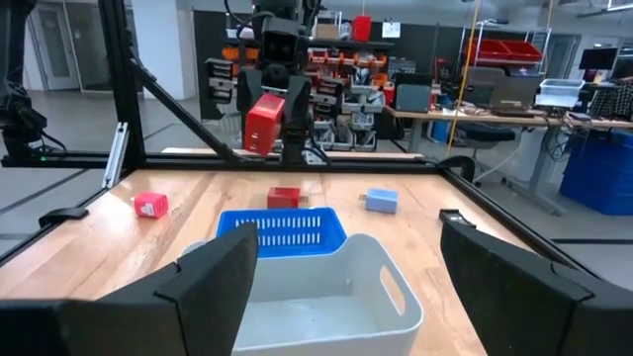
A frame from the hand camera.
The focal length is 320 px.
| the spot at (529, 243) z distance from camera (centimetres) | 48.0 |
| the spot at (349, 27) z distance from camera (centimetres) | 220.9 |
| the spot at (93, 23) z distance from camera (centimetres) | 440.9 |
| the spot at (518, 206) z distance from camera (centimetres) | 266.1 |
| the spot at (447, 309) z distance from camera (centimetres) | 34.7 |
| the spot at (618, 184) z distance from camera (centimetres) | 247.2 |
